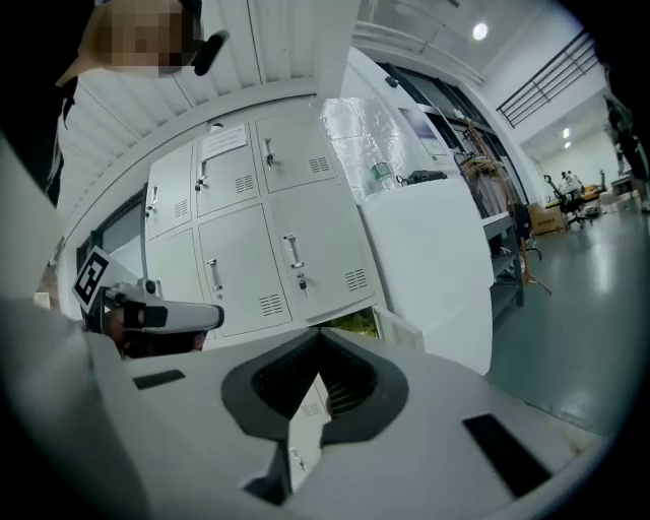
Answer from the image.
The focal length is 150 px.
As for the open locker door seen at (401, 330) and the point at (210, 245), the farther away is the point at (210, 245).
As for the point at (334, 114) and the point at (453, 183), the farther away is the point at (334, 114).
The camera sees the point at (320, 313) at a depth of 47.1 cm.
